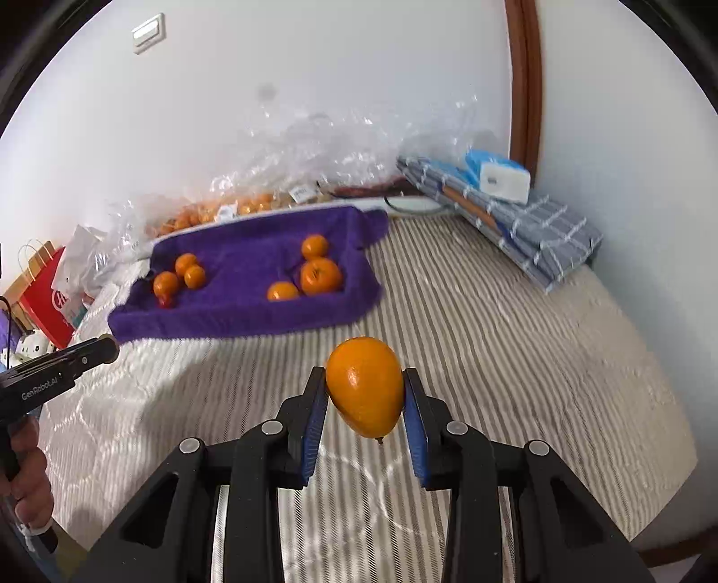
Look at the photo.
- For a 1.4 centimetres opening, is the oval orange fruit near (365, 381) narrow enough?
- Nope.
